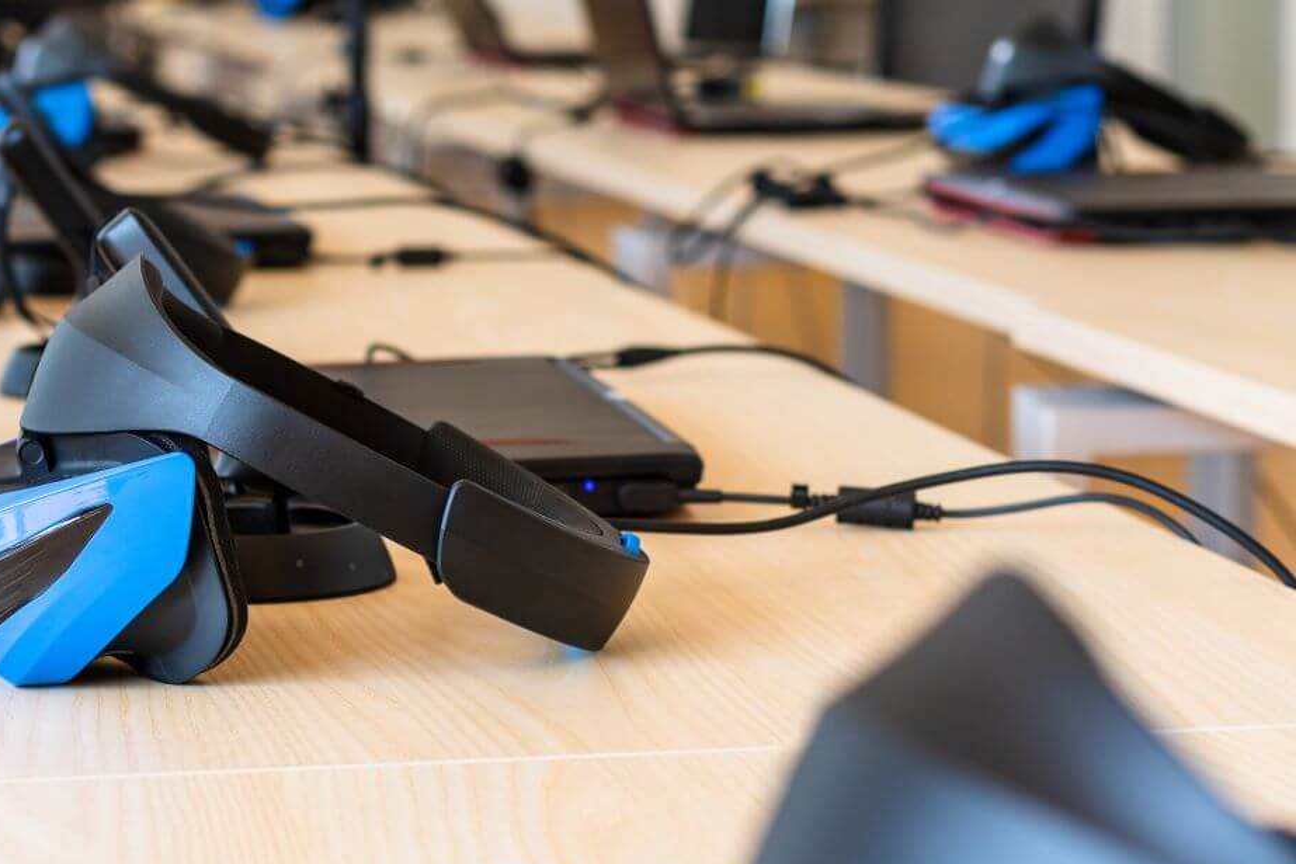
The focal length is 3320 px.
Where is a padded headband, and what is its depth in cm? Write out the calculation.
Pixel: (339, 453)
Endpoints: (62, 323), (628, 594)
Span in the image = sqrt((628 - 62)^2 + (594 - 323)^2) = 628 px
Actual span ≈ 24.4 cm
Depth = focal length * actual span / span in the image = 3320 * 24.4 / 628 = 129.0 cm
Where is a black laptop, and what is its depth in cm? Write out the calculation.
Pixel: (544, 426)
Endpoints: (319, 367), (701, 476)
Span in the image = sqrt((701 - 319)^2 + (476 - 367)^2) = 397 px
Actual span ≈ 19.2 cm
Depth = focal length * actual span / span in the image = 3320 * 19.2 / 397 = 160.6 cm
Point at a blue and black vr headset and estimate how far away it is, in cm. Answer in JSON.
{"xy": [166, 524], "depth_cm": 127.3}
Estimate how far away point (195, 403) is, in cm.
126.3
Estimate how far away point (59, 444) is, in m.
1.321
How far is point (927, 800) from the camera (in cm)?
82.1
